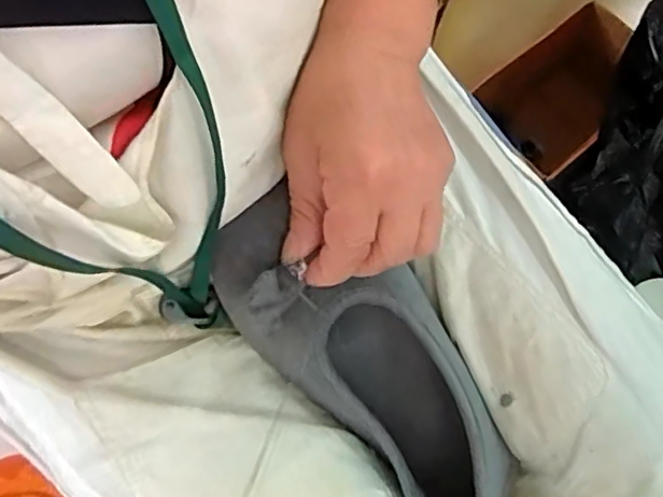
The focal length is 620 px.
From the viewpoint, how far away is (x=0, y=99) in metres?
0.211

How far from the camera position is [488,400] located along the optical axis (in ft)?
1.178

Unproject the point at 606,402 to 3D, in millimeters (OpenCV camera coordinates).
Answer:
(153, 86, 329)

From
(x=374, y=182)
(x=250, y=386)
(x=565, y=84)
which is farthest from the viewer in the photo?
(x=565, y=84)

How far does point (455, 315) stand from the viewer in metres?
0.364

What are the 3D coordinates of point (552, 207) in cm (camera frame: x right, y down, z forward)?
(14.2, -2.6, 37.9)

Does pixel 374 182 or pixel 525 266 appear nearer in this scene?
pixel 374 182

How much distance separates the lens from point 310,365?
35.4cm

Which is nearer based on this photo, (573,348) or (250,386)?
(573,348)

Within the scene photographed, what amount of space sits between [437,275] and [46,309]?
0.681 ft

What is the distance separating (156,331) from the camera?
1.232 feet

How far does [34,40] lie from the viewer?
0.694 ft

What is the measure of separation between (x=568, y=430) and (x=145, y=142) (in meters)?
0.264

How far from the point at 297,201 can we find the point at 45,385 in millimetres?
172

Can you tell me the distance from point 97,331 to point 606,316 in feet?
0.938

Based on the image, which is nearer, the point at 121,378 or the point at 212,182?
the point at 212,182

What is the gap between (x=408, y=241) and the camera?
303 millimetres

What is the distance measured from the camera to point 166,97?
0.800ft

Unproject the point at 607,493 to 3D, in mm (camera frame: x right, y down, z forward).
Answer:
(156, 138, 334)

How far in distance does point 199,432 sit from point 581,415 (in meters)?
0.209

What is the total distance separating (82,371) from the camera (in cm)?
38.3

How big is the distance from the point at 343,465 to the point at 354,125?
18.7cm

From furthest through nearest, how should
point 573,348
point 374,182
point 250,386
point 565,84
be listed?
point 565,84
point 250,386
point 573,348
point 374,182
